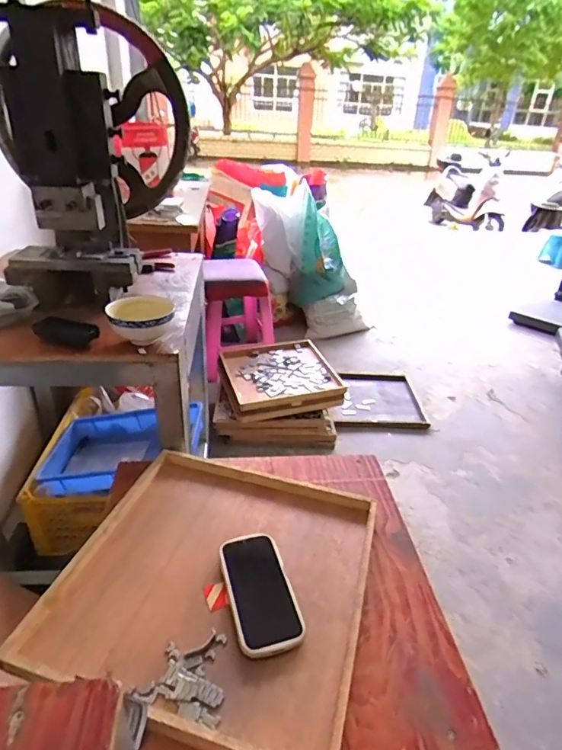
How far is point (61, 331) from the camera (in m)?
0.779
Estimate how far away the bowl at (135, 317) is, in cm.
78.4
